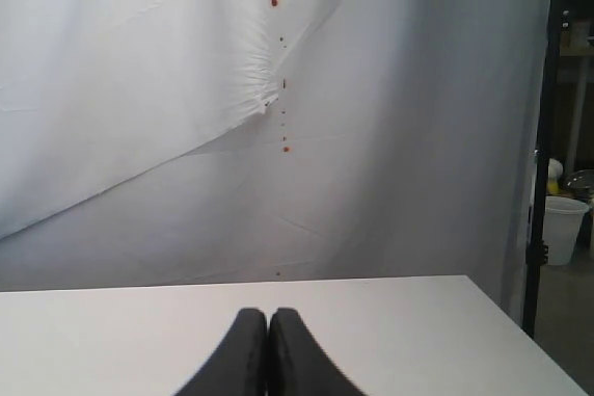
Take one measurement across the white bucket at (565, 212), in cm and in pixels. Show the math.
Real size ≈ 32.4 cm
Edges: (561, 264), (568, 198)
Apparent size = √((568 - 561)² + (264 - 198)²) = 66 px
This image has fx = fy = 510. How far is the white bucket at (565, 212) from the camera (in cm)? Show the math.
Distance from the camera = focal length × real size / apparent size = 510 × 32.4 / 66 = 250.4 cm
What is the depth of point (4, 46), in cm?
85.0
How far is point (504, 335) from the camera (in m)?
0.573
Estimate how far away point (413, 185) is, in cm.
97.7
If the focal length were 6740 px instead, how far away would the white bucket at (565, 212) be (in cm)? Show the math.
Distance from the camera = focal length × real size / apparent size = 6740 × 32.4 / 66 = 3308.7 cm
